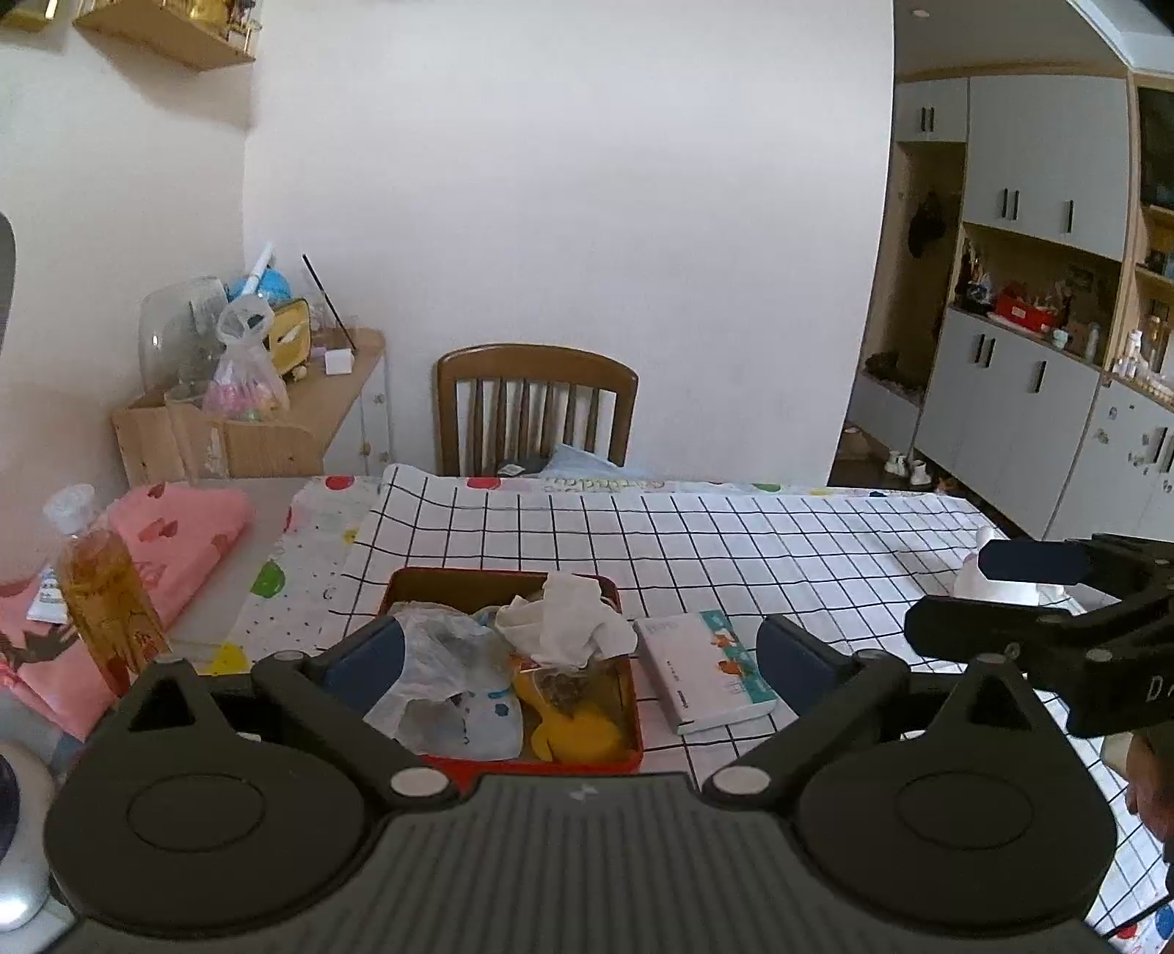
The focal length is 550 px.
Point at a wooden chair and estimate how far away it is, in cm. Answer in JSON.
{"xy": [536, 412], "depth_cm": 129.9}
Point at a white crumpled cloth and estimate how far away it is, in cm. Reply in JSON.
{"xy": [569, 624], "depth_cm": 34.3}
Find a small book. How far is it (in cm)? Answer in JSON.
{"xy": [705, 672], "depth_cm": 40.9}
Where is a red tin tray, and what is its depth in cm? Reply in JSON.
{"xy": [632, 712], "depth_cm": 32.8}
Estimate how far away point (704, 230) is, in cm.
120.2
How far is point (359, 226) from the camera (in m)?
1.069
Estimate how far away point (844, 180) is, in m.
1.173
